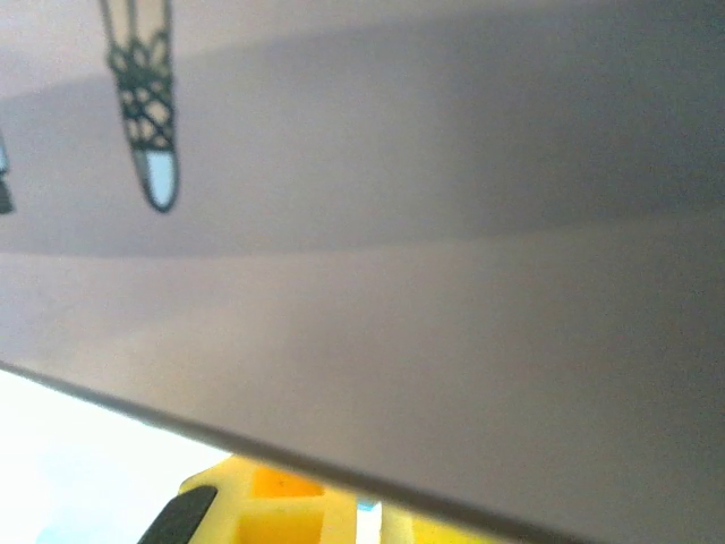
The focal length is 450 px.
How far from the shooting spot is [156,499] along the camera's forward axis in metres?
0.21

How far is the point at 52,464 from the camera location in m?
0.26

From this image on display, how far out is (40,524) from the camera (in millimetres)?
294

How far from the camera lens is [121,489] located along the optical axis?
224 mm

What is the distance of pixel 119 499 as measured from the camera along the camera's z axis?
22.9 cm

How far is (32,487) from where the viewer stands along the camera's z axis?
0.28 m

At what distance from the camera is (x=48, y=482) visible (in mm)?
271

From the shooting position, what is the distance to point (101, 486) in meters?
0.24

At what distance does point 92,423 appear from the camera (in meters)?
0.22
